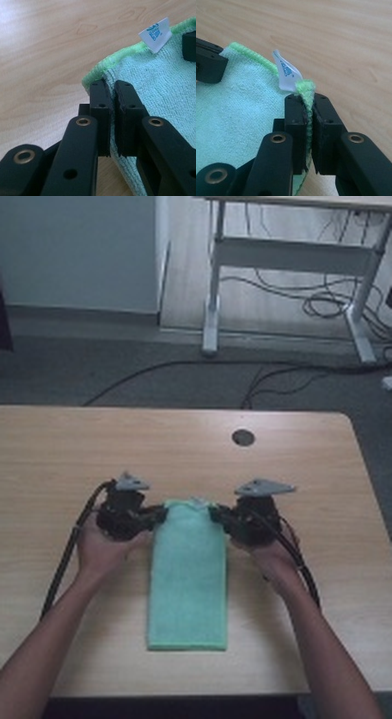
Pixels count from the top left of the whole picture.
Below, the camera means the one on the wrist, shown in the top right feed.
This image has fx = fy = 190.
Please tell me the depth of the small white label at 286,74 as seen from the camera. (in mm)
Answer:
Approximately 109 millimetres.
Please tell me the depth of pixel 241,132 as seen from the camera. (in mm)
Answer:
Approximately 110 millimetres.
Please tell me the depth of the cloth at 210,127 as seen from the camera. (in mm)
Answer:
Approximately 120 millimetres.
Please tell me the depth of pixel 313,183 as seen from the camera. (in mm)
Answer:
Approximately 138 millimetres.
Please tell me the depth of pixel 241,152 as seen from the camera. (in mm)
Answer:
Approximately 101 millimetres.
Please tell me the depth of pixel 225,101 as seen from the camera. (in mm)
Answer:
Approximately 128 millimetres.
